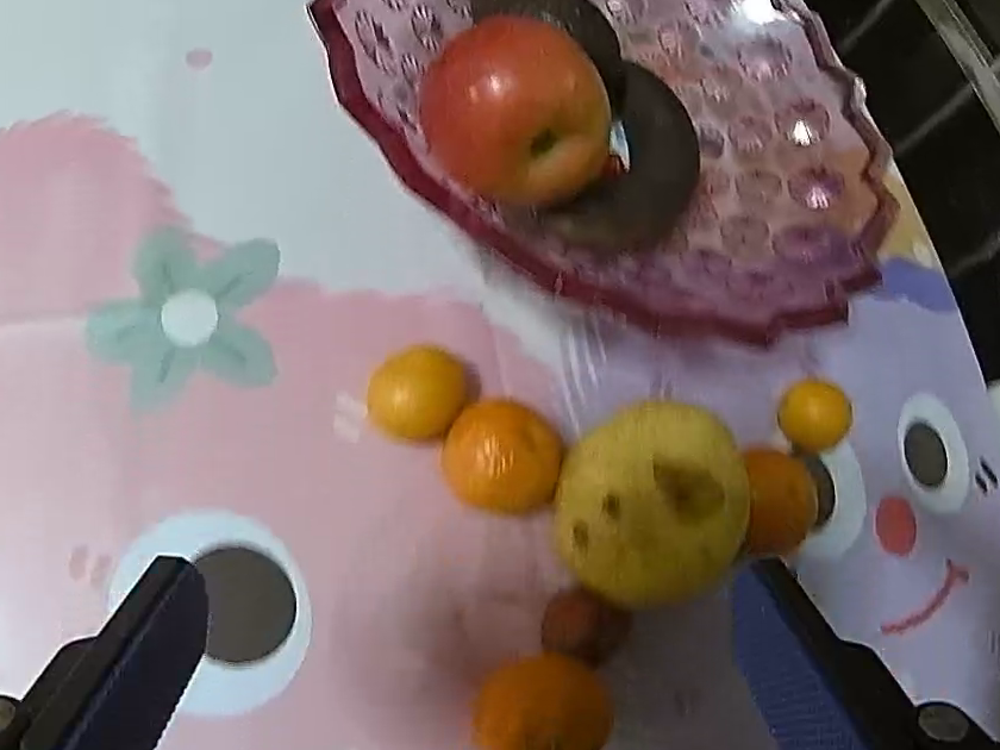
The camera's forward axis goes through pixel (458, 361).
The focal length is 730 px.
Query: How is the red apple positioned relative to the camera? Give its x, y, z in centimetres, where the axes are x right, y down, z forward.
Result: (1.7, -8.6, 22.5)
